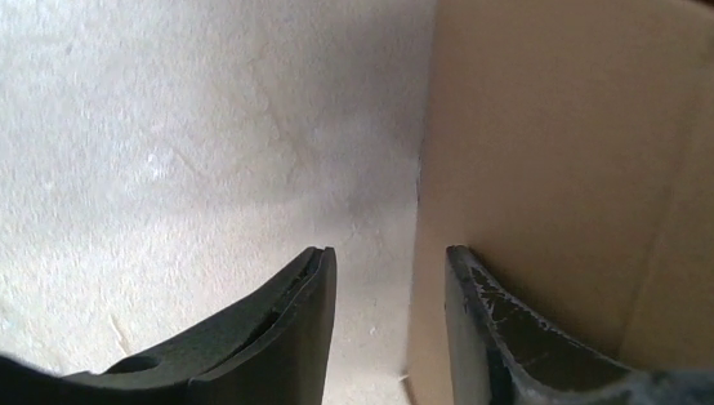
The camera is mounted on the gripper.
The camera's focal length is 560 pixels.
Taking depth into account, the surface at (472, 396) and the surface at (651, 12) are 6.6 cm apart.
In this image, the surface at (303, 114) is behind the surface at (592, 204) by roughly 5.6 cm.
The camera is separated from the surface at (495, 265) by 13.6 cm.
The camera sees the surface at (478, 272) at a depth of 11.8 cm.
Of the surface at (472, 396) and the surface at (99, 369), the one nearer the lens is the surface at (472, 396).
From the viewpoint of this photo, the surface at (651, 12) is 7.6 cm away.
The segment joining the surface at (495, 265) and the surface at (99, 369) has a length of 13.8 cm.
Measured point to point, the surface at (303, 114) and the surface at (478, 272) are 6.6 cm apart.
